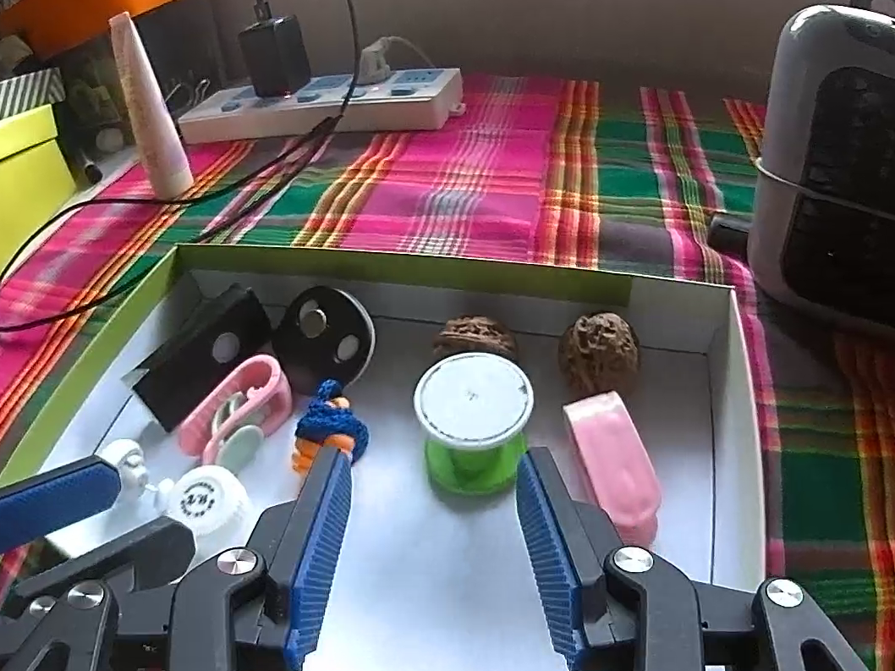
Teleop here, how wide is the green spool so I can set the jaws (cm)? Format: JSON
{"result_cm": 3.0}

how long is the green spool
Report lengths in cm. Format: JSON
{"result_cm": 4.5}

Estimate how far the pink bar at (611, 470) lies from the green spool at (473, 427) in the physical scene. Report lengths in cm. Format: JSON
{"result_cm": 4.0}

